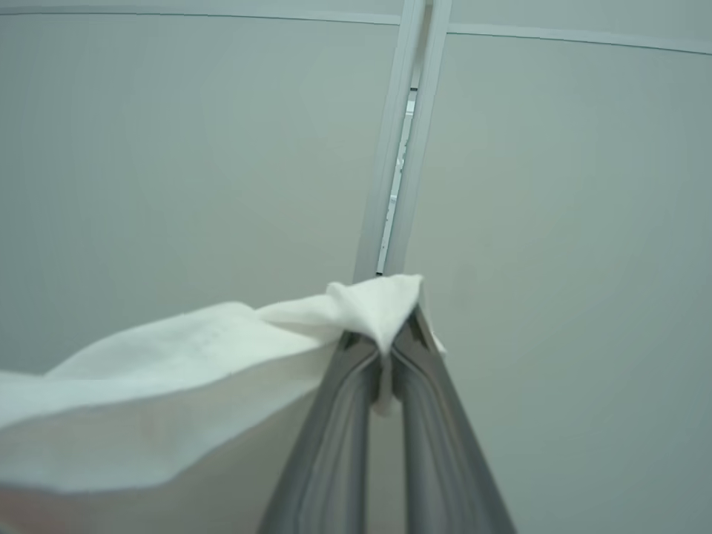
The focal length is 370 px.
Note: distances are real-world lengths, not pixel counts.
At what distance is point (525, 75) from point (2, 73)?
1114 mm

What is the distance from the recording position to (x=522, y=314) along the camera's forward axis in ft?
1.881

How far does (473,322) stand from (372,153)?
0.339 m

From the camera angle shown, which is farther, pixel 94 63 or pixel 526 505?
pixel 94 63

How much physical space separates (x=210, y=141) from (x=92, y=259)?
320mm

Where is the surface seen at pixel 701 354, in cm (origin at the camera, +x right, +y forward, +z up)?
(52.7, 51.9, -13.4)

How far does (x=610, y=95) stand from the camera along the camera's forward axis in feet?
1.918

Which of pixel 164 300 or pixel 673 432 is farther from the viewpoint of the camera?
pixel 164 300

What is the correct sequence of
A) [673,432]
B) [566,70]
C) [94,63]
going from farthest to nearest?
[94,63] > [566,70] > [673,432]

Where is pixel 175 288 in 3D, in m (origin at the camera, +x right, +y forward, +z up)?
(-0.327, 0.679, -0.040)

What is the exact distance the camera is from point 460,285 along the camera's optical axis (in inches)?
23.47

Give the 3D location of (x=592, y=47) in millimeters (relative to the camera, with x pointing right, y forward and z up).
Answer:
(408, 599, 380)

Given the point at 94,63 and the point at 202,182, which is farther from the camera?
the point at 94,63

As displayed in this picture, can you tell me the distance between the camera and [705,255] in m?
0.533

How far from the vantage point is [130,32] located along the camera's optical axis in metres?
0.770

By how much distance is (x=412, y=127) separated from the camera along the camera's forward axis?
0.644 m

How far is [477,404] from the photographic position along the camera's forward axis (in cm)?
57.0

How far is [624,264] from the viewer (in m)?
0.553

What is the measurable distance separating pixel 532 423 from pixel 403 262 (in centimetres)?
32.2

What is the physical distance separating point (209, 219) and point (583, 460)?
2.422 feet

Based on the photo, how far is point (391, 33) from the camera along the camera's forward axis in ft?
2.209

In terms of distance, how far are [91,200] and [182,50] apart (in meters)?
0.352

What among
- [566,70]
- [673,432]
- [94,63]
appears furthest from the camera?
[94,63]
